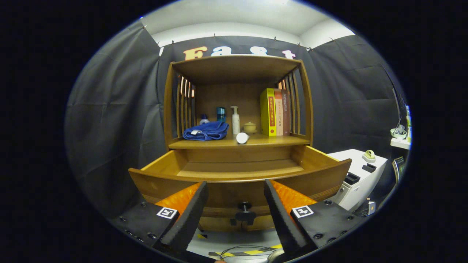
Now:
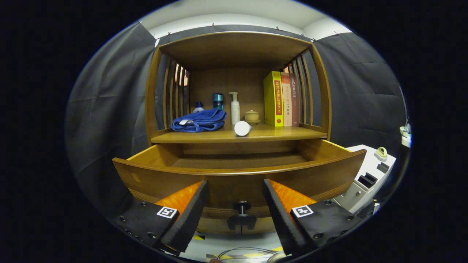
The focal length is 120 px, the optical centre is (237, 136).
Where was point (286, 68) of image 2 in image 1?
[279, 83]
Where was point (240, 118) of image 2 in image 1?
[240, 129]
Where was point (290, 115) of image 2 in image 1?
[281, 126]
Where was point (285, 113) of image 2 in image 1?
[277, 124]
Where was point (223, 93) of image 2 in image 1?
[225, 106]
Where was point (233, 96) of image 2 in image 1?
[234, 110]
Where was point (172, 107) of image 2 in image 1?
[183, 118]
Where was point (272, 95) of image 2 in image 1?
[266, 109]
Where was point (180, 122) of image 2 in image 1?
[191, 132]
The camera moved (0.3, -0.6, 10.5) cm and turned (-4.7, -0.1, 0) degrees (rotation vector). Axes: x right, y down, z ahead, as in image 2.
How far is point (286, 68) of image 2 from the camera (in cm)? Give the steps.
Match in image 1: (279, 83)
Lens distortion: too large to triangulate
Depth by eye ~ 54.9 cm
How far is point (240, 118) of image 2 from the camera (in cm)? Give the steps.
Match in image 1: (240, 129)
Lens distortion: small
Corrected for the turn = (240, 129) rotated by (4.7, 0.1, 0) degrees = (240, 119)
Shift in y = 119 - 118 = 1 px, too small to triangulate
Depth by eye ~ 65.1 cm
